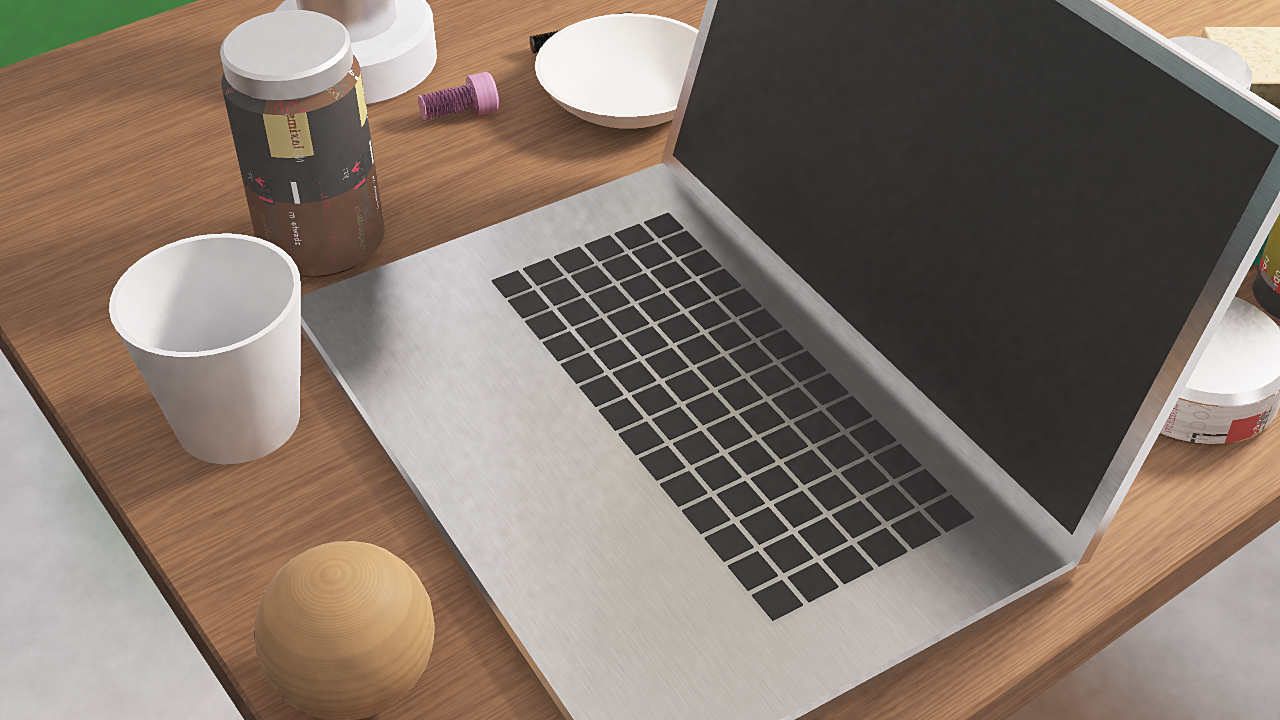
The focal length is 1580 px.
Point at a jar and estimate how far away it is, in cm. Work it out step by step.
Location: (303, 139)
Opposite edges: (237, 156), (369, 130)
Size in pixels = sqrt((369 - 237)^2 + (156 - 130)^2) = 135 px
True size: about 6.8 cm
Distance from the camera = focal length * true size / size in pixels = 1580 * 6.8 / 135 = 79.6 cm
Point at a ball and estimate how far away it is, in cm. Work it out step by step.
Location: (344, 630)
Opposite edges: (254, 630), (434, 630)
Size in pixels = 434 - 254 = 180 px
True size: about 7.1 cm
Distance from the camera = focal length * true size / size in pixels = 1580 * 7.1 / 180 = 62.3 cm
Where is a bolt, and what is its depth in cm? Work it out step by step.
Location: (462, 98)
Opposite edges: (419, 108), (496, 90)
Size in pixels = sqrt((496 - 419)^2 + (108 - 90)^2) = 79 px
True size: about 4.8 cm
Distance from the camera = focal length * true size / size in pixels = 1580 * 4.8 / 79 = 96.0 cm
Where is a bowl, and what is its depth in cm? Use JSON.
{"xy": [618, 68], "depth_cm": 100.5}
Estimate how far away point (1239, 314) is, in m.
0.785
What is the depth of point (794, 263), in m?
0.832
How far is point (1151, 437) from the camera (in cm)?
66.3
